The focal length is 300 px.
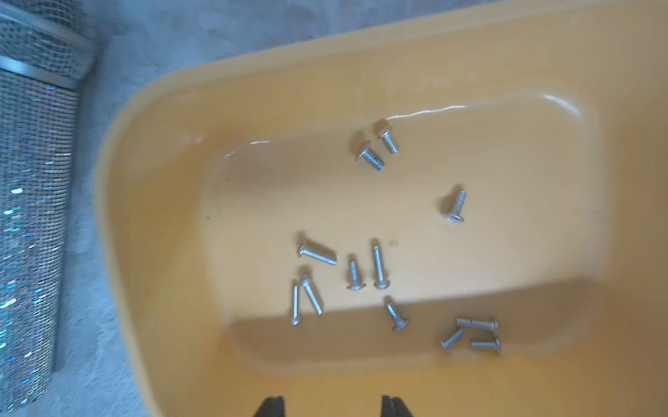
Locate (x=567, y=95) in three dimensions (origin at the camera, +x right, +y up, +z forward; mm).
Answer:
(116, 52, 154)

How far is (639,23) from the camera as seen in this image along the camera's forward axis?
0.122m

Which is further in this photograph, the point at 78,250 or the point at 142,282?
the point at 78,250

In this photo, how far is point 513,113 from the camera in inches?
6.19

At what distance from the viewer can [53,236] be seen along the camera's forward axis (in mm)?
172

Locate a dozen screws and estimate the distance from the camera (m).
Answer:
[354, 275], 0.171 m

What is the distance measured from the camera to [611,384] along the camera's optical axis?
136 mm

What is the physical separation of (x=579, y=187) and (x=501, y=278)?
0.192 ft

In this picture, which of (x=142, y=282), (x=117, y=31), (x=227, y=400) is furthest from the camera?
(x=117, y=31)

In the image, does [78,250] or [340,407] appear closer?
[340,407]

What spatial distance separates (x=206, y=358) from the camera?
162 millimetres

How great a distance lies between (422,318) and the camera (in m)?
0.173

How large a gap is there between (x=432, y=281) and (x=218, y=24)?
177 mm

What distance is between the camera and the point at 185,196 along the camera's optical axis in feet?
0.532

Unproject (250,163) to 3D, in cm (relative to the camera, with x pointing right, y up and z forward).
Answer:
(-4.7, 2.3, 17.2)

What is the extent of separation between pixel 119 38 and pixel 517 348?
279 millimetres

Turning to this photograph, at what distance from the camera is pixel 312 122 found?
0.166 meters

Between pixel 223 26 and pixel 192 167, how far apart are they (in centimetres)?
7.4

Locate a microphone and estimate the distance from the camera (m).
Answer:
[15,233], 0.159 m
